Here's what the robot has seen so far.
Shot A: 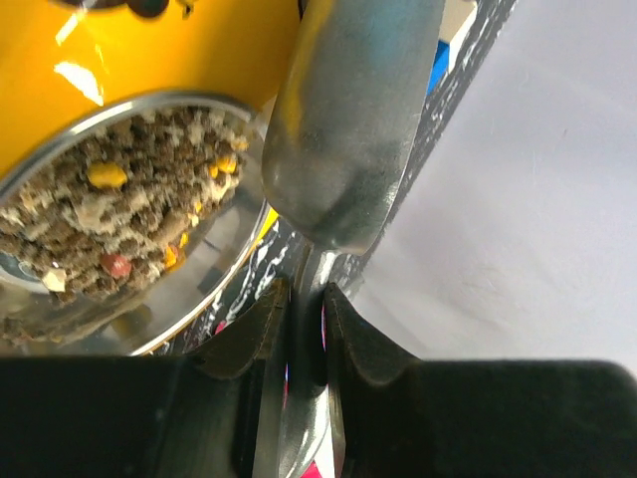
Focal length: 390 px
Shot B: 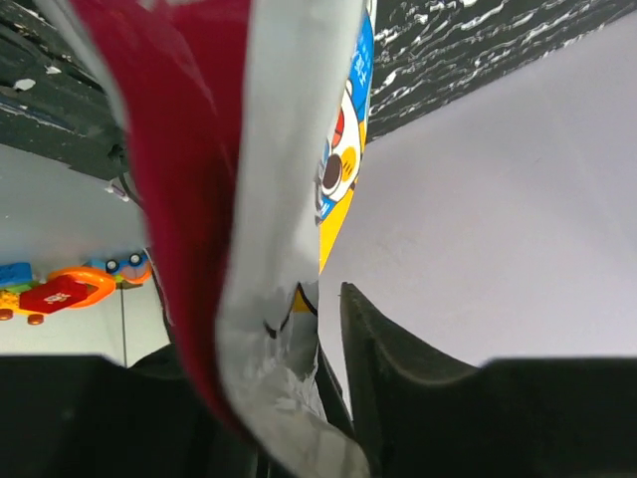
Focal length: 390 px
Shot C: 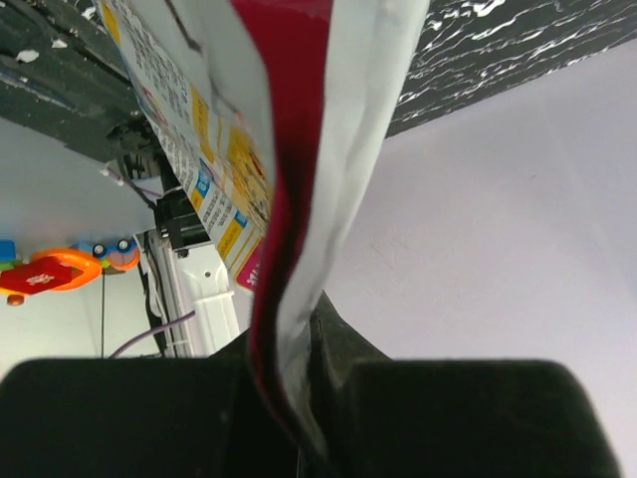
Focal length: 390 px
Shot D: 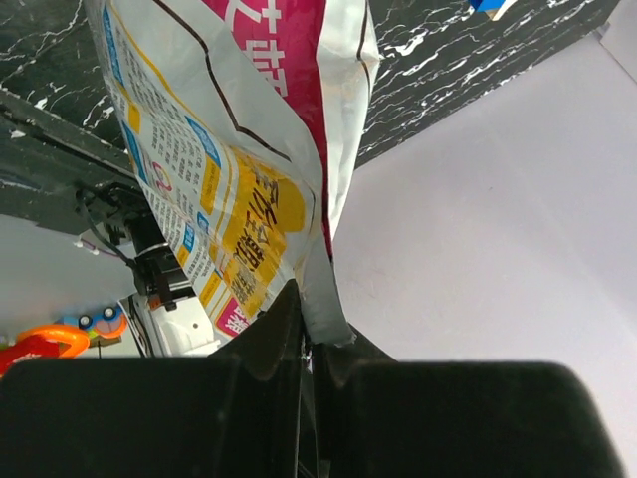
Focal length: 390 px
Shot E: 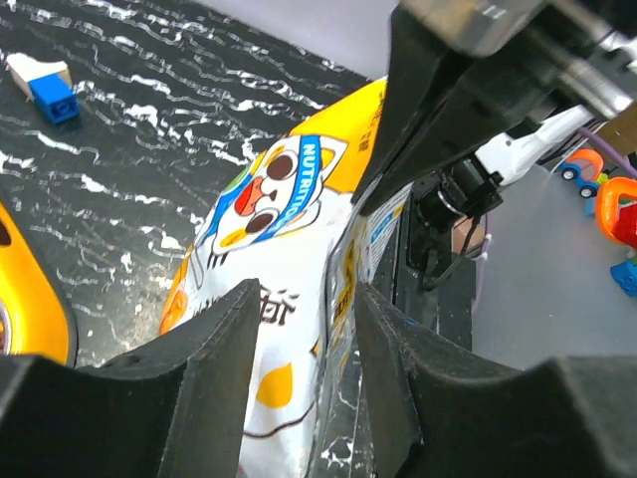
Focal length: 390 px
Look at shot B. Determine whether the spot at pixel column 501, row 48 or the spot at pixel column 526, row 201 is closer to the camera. The spot at pixel column 501, row 48.
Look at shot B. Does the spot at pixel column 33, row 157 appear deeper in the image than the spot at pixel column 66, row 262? No.
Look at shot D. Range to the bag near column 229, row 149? 14.4 centimeters.
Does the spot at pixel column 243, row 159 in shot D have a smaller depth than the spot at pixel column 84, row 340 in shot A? Yes.
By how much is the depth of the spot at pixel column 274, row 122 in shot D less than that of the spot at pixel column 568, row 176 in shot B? 52.0 centimeters.
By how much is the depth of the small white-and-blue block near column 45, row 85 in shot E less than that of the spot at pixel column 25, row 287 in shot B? 29.5 centimeters.
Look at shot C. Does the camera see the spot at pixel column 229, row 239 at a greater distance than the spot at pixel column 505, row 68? No.
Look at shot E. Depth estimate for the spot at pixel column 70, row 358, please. 35.5 centimeters.
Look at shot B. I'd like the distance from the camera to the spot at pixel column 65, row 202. 55.1 centimeters.
